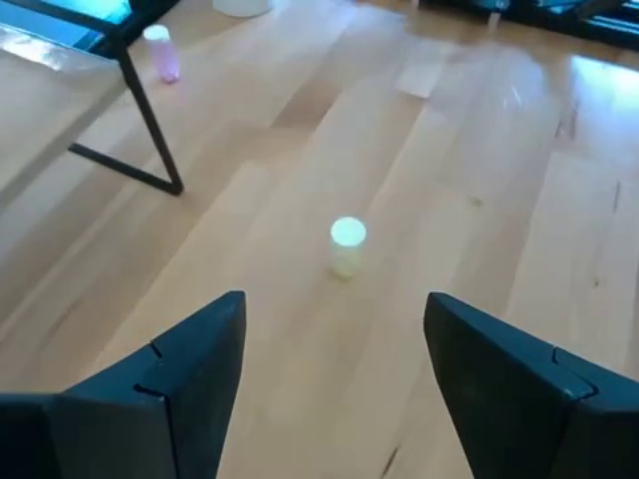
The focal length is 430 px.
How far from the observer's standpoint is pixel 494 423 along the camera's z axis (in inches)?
3.01

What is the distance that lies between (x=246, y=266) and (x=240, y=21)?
380mm

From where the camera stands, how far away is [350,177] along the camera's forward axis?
44.2 centimetres

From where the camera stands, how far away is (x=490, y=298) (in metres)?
0.374

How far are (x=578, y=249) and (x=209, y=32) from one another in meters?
0.507

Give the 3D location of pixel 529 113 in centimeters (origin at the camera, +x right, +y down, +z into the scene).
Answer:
(23.3, -14.0, 49.3)

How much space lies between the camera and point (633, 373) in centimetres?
34.4

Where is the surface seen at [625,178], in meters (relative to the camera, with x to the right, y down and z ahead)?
(0.305, -0.061, 0.446)

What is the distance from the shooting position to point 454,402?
92 millimetres

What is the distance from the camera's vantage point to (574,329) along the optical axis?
0.361 m

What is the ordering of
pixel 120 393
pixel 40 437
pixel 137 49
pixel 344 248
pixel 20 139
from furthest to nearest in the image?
pixel 137 49
pixel 344 248
pixel 20 139
pixel 120 393
pixel 40 437

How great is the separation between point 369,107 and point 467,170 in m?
0.133

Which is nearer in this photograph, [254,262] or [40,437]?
[40,437]

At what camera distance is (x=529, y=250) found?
1.311 ft

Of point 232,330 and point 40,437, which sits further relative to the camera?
point 232,330

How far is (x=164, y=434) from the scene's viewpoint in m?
0.061

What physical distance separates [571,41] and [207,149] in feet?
1.566
